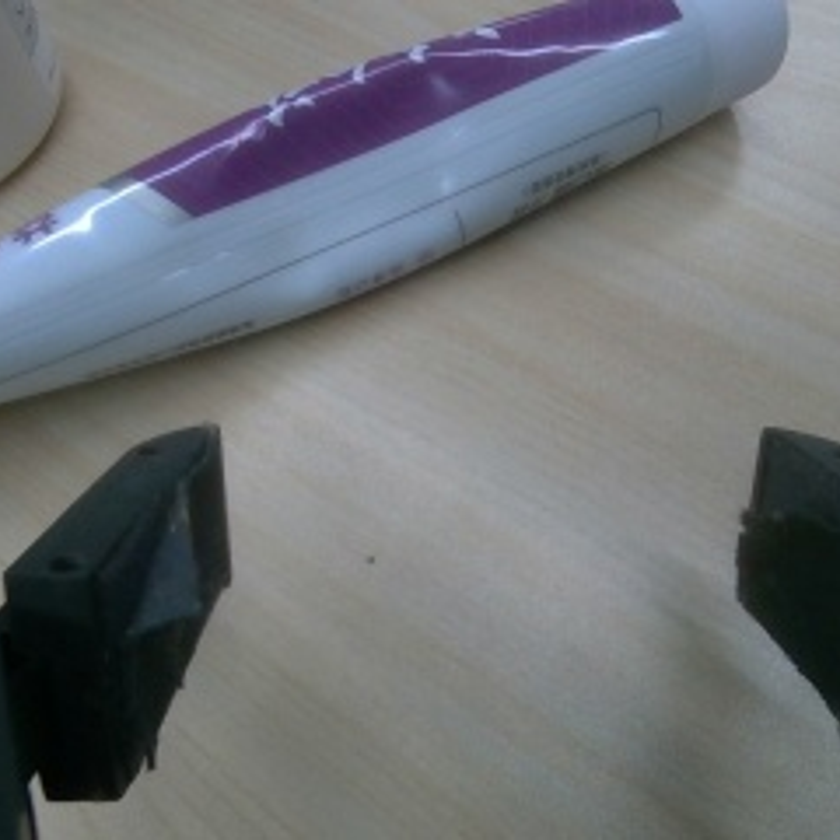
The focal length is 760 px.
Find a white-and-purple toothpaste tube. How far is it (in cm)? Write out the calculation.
Position in the image: (369, 173)
Endpoints: (198, 139), (275, 319)
Size in the image = √((275 − 198)² + (319 − 139)²) = 196 px
Physical size ≈ 3.4 cm
Distance from the camera = focal length × physical size ÷ size in the image = 760 × 3.4 ÷ 196 = 13.2 cm
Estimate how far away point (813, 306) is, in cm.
14.6
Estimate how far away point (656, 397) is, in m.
0.14
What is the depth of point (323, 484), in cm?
13.6
